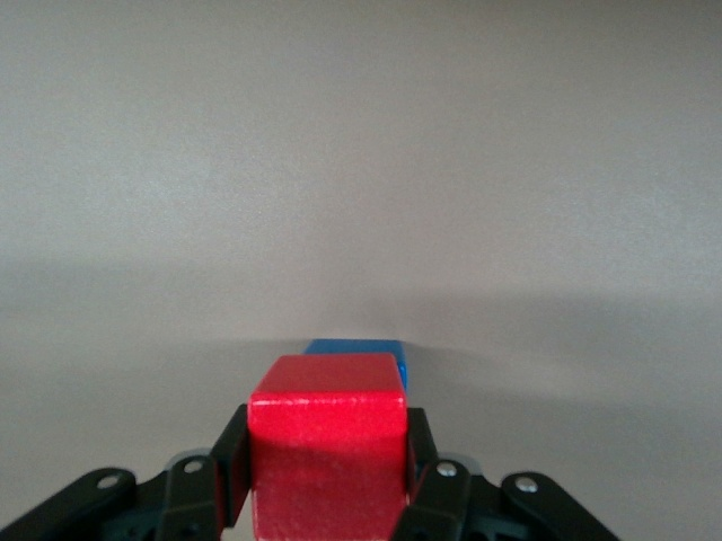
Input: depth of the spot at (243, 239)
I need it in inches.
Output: 9.3 inches.
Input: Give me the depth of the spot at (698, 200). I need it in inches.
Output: 8.8 inches.
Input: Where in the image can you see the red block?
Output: (328, 445)
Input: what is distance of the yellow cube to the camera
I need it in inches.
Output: Not in frame.
